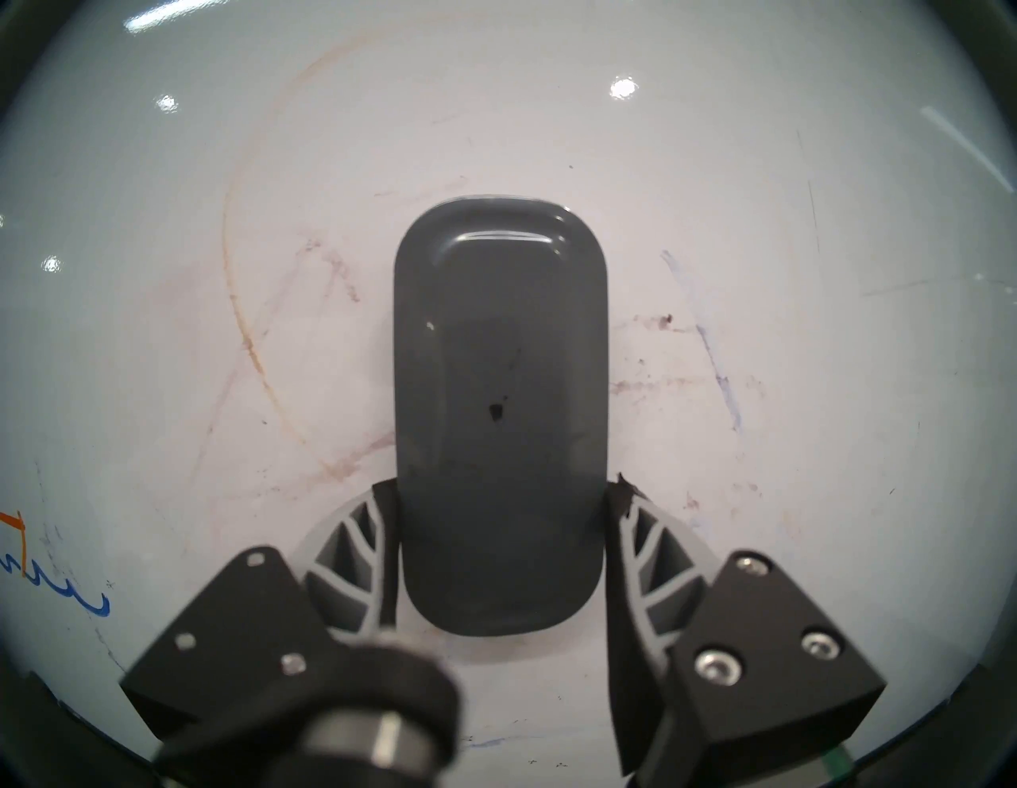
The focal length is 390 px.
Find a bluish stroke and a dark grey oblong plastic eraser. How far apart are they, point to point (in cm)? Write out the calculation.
Bluish stroke: pixel (665, 255), depth: about 12.9 cm
Dark grey oblong plastic eraser: pixel (499, 277), depth: about 10.0 cm
Difference in the image plane: about 5.9 cm
Depth difference = 12.9 - 10.0 = 2.9 cm
Straight-line distance = sqrt(difference in the image plane^2 + depth difference^2) = sqrt(5.9^2 + 2.9^2) = 6.6 cm
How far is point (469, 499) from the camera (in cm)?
10.6
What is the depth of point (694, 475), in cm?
13.6
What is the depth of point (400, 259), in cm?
10.0
